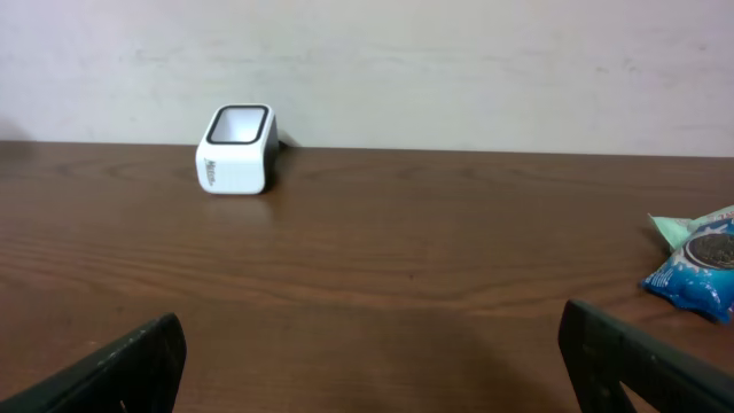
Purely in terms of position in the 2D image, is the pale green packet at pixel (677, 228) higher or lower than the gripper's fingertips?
higher
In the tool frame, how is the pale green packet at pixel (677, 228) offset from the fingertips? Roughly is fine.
right: 0.32 m, down: 0.11 m and forward: 0.26 m
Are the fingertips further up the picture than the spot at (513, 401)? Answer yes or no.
yes
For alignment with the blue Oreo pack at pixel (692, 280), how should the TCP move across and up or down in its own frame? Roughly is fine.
right: 0.28 m and down: 0.12 m
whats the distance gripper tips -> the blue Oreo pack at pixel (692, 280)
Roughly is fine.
0.35 m
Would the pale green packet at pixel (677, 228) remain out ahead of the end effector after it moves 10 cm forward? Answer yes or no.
yes
